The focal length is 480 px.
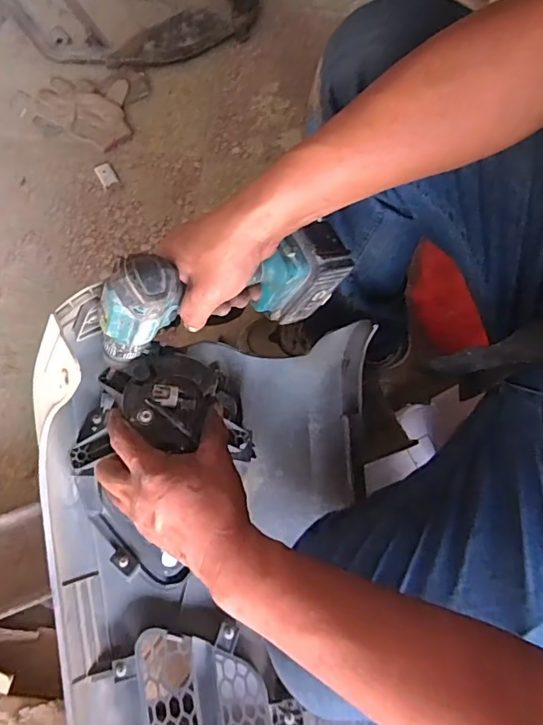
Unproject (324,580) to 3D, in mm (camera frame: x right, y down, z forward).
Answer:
(37, 160, 396)

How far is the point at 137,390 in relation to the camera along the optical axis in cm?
47.8

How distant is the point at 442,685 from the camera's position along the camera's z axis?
349mm

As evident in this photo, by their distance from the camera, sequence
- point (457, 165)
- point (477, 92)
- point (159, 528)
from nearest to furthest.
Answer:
point (477, 92) → point (457, 165) → point (159, 528)

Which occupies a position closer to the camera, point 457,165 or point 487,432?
point 457,165

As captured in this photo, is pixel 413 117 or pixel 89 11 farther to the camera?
pixel 89 11

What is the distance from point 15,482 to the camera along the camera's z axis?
0.74 m

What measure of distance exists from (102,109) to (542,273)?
32.27 inches

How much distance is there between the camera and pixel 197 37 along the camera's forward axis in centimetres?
90.6

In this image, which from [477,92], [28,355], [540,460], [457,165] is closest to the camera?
[477,92]

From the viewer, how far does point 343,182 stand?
0.36m

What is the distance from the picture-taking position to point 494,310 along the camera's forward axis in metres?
0.49

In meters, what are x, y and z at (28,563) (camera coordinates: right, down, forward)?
(-0.347, 0.278, 0.697)

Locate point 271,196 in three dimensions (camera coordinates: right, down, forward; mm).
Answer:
(0, -132, 364)

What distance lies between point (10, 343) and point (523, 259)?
0.75m

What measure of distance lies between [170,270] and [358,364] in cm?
30.0

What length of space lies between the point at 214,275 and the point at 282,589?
0.801ft

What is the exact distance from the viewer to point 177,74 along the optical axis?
891 millimetres

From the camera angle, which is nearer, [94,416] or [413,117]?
[413,117]

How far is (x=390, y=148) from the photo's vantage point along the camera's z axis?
34.6 centimetres

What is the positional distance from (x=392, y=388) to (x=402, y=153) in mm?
527

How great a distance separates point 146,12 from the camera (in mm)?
905

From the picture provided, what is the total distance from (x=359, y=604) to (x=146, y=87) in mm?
922
